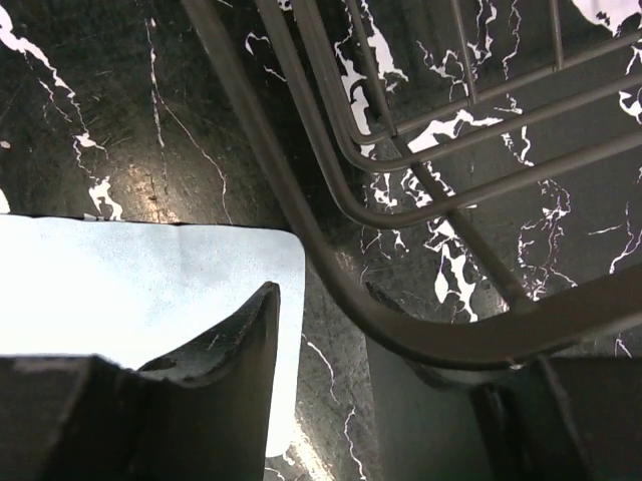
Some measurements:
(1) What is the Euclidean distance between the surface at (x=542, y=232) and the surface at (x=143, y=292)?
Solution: Roughly 18.2 cm.
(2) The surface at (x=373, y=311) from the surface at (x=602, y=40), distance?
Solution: Roughly 15.9 cm.
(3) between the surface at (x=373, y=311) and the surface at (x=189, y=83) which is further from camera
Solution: The surface at (x=189, y=83).
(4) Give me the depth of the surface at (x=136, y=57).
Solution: Roughly 13.6 cm.
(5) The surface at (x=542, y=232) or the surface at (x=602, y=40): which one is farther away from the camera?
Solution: The surface at (x=542, y=232).
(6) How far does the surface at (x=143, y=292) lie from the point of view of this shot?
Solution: Roughly 17.1 cm.
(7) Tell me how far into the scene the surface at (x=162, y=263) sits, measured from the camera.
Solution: Roughly 16.7 cm.
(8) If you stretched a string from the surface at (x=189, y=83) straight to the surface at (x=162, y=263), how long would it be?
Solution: Roughly 7.4 cm.
